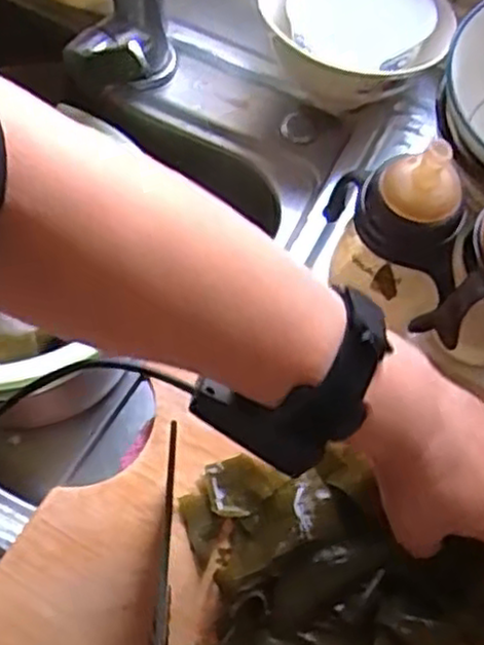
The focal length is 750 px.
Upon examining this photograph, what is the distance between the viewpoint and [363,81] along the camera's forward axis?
558 mm

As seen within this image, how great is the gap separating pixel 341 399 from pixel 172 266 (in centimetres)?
10.5

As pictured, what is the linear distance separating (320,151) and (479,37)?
0.148 metres

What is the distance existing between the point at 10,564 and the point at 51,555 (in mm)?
25

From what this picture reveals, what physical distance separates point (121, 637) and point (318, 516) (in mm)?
137

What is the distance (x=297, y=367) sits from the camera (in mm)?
304

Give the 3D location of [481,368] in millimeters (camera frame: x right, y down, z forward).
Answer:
(170, 33, 541)

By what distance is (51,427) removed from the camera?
0.698 m

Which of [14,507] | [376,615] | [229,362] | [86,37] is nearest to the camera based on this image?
[229,362]

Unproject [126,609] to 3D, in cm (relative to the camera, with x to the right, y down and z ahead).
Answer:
(-6.8, 16.9, 43.0)

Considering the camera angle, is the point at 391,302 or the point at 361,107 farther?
the point at 361,107

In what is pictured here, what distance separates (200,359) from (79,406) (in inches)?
15.35

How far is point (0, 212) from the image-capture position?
228 millimetres

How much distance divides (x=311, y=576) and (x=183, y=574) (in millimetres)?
78

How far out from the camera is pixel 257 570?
0.419m

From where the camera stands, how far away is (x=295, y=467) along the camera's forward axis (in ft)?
1.233

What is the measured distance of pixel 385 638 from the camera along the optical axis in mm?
411

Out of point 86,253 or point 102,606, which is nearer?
point 86,253

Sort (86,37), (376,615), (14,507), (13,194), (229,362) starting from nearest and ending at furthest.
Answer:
(13,194) → (229,362) → (376,615) → (14,507) → (86,37)

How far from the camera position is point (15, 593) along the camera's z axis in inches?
16.86

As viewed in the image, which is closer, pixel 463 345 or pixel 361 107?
pixel 463 345

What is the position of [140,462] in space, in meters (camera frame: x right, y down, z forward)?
(-0.064, 0.089, 0.467)

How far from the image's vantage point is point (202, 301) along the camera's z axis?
26.7 centimetres
